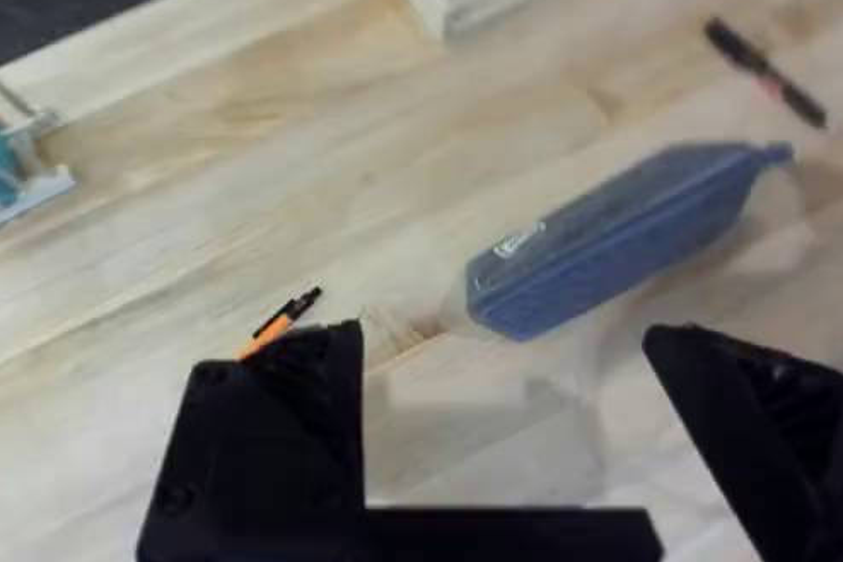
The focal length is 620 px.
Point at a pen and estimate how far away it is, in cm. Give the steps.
Location: (734, 46)
Edge pixels: (706, 25), (826, 121)
Span in the image = sqrt((826 - 706)**2 + (121 - 25)**2) = 154 px
True span ~ 12.5 cm
Distance from the camera = focal length * true span / span in the image = 620 * 12.5 / 154 = 50.3 cm
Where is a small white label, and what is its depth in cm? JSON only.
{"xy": [507, 248], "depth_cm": 45.2}
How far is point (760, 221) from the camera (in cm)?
49.0
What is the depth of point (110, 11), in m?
1.67
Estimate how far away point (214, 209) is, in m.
0.52
